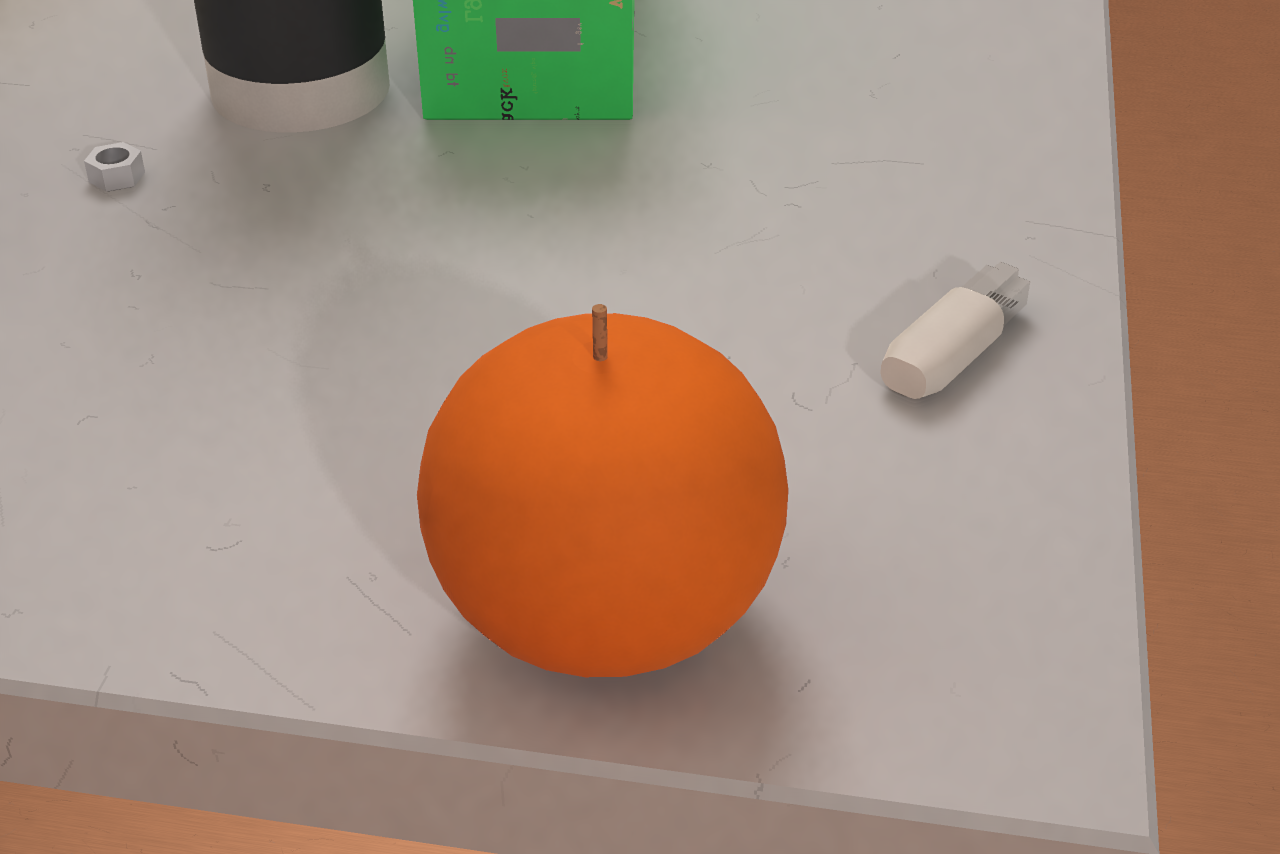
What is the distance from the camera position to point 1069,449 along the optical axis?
1.254 ft

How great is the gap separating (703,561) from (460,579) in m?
0.043

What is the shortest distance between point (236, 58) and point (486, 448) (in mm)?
226

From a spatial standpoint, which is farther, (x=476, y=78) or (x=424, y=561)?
(x=476, y=78)

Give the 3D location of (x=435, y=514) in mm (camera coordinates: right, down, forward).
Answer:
(-35, 15, 307)

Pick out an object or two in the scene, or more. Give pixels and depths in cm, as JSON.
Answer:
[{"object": "plug", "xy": [954, 332], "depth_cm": 39.6}]

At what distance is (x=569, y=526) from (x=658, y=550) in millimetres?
15

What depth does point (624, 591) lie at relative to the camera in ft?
0.965

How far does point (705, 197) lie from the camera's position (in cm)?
46.4

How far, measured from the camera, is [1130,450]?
0.383m

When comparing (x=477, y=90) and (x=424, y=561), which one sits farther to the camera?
(x=477, y=90)

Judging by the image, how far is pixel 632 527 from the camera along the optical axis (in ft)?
0.955

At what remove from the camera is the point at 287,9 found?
1.538 ft

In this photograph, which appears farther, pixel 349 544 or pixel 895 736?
pixel 349 544

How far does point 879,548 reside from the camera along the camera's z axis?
14.09 inches

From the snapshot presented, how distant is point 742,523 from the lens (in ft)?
0.987

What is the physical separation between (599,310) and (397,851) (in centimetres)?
102.8

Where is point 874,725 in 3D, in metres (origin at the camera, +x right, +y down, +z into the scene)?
(0.042, 0.054, 0.321)
